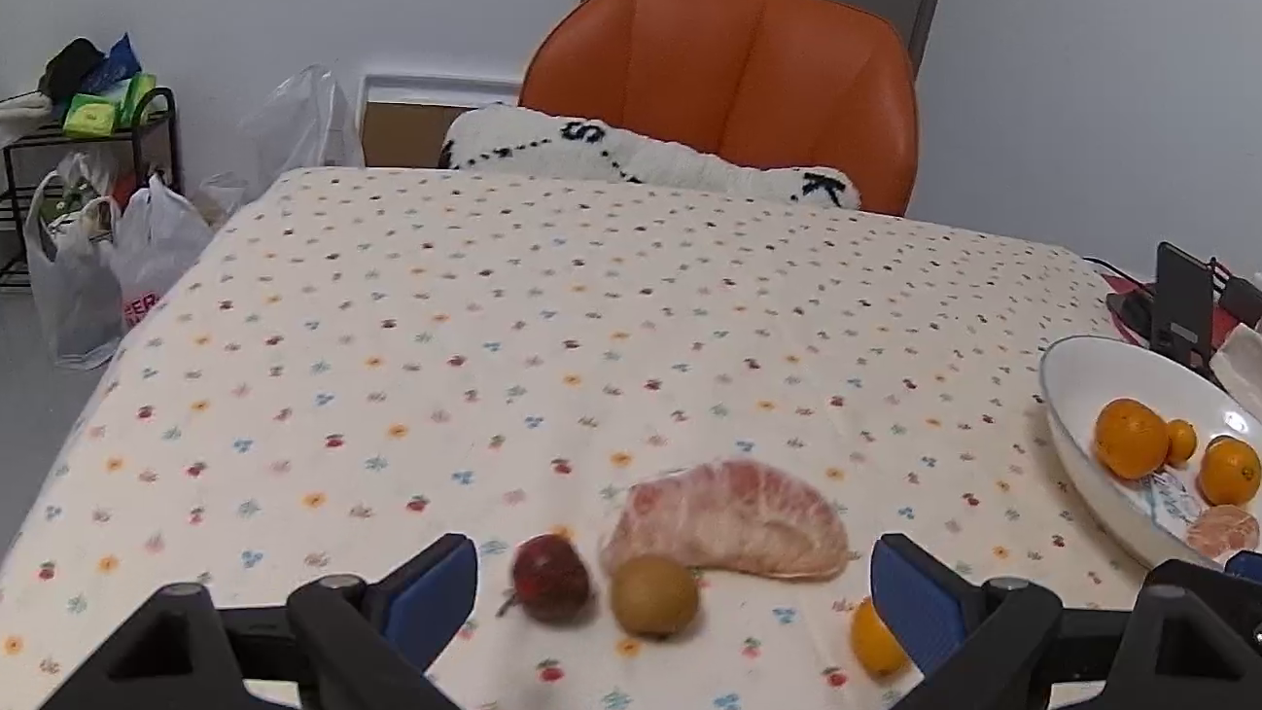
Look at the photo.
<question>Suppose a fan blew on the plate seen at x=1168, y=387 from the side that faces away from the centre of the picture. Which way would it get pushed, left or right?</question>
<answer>Left.</answer>
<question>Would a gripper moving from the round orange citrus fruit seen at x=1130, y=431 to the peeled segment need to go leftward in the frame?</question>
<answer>Yes.</answer>
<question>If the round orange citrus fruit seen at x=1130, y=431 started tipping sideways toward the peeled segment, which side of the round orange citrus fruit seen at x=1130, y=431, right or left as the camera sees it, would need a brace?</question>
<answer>Left.</answer>
